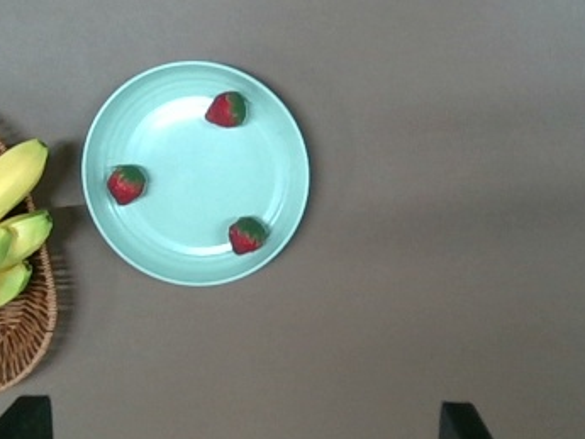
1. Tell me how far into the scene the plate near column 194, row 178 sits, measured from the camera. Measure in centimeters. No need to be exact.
approx. 59 centimeters
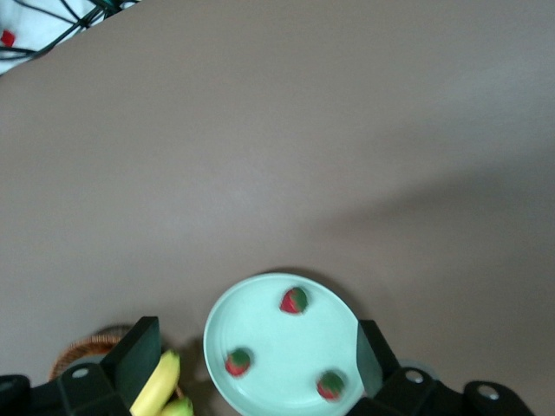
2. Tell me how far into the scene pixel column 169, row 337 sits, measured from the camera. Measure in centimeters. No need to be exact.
approx. 45 centimeters
